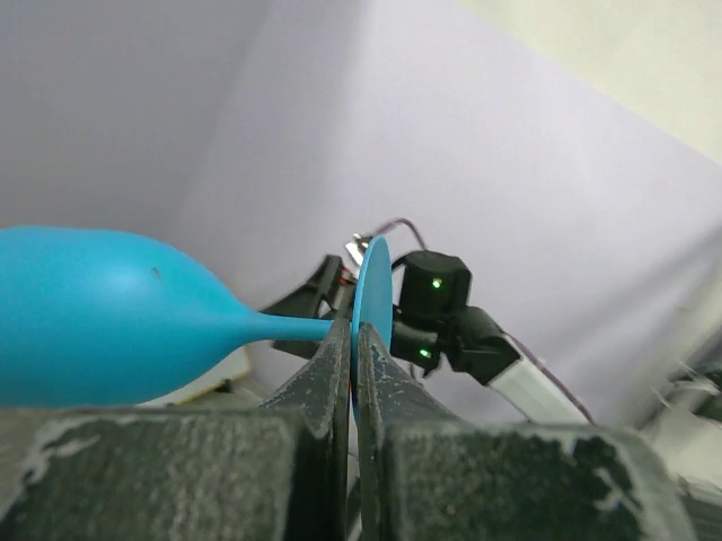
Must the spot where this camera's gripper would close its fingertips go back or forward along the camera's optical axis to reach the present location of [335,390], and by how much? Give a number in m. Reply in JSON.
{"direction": "back", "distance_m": 0.062}

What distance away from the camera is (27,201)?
2.290 feet

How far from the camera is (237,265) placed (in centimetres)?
100.9

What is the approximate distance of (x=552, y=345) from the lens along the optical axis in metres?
0.867

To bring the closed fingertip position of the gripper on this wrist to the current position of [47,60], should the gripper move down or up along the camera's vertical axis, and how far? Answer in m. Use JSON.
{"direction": "up", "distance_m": 0.309}

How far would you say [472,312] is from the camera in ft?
1.670

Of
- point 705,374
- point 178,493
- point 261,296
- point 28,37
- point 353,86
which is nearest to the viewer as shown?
point 178,493

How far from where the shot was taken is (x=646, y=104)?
752 mm

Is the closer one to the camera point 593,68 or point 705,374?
point 705,374

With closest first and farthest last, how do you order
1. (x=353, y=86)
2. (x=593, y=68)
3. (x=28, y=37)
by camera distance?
(x=28, y=37) < (x=593, y=68) < (x=353, y=86)

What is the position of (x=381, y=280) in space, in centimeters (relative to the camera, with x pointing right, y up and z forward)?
(0.9, -0.3, 17.8)

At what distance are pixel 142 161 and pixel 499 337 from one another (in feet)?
2.417

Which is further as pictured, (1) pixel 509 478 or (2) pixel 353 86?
(2) pixel 353 86

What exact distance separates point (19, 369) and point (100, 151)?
774mm

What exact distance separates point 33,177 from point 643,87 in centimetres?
101.4

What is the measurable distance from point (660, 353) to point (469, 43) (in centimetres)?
68.4

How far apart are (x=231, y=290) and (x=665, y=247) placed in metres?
0.888

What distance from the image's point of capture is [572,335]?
0.856 meters

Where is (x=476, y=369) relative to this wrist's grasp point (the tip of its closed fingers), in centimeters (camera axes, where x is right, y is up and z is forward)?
(12.7, -8.6, 33.4)

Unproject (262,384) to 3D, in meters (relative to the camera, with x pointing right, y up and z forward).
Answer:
(-0.222, -0.254, 1.003)

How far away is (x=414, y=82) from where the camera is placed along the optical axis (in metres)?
0.841

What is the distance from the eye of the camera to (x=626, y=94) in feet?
2.485

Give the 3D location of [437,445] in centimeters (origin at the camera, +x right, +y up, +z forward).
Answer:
(0.6, -1.2, 3.2)

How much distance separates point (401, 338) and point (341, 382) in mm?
398

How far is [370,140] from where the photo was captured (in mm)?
878

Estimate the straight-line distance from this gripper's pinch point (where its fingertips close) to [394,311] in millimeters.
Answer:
345

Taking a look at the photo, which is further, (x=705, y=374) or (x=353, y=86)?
(x=353, y=86)
